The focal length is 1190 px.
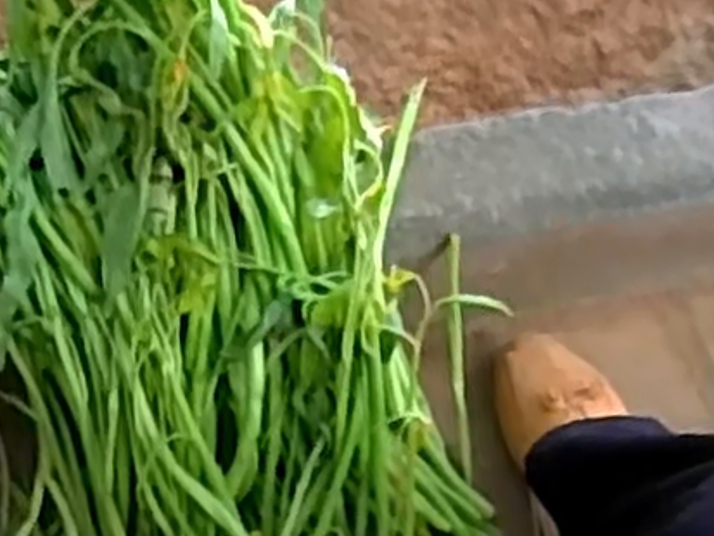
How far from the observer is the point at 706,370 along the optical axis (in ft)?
2.958

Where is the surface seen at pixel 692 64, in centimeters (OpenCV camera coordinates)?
(26.7, -16.1, 96.0)

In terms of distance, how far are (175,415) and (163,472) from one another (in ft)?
0.121

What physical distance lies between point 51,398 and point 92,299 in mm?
75

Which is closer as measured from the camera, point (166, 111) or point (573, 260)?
point (166, 111)

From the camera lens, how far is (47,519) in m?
0.797

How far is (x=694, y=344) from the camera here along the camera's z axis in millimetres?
916

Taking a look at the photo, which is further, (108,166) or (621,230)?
(621,230)

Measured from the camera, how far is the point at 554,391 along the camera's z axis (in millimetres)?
831

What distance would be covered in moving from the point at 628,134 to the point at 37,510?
483 mm

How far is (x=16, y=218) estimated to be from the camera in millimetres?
726

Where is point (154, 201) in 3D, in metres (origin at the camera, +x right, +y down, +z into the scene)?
(-0.123, -0.040, 0.719)

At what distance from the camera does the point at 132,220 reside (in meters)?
0.721

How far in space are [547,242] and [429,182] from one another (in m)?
0.097

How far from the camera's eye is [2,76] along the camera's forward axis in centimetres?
79.4

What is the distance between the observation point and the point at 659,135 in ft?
2.778

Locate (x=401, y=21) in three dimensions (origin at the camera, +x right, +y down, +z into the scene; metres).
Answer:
(0.036, -0.201, 0.977)

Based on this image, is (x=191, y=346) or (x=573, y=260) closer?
(x=191, y=346)

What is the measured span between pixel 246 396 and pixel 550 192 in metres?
0.253

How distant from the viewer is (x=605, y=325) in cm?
94.4

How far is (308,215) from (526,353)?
0.212 meters
